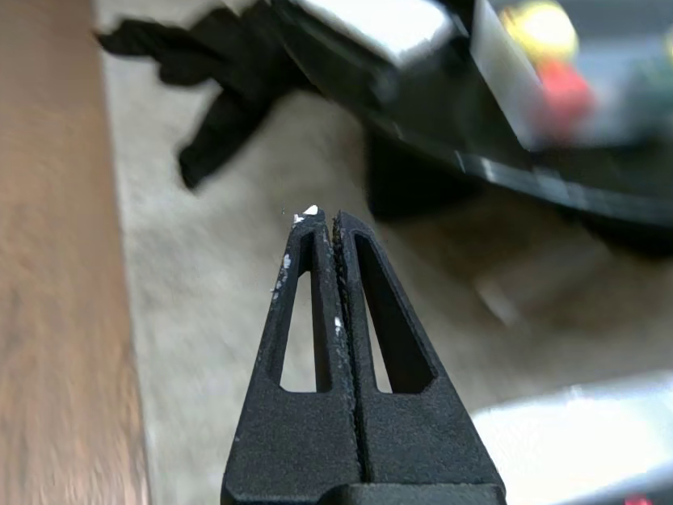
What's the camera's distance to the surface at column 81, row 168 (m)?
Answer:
Its depth is about 1.085 meters.
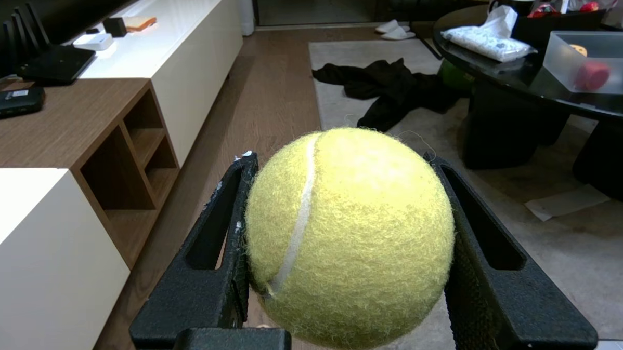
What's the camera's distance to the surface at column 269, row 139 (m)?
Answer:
Its depth is about 1.349 meters.
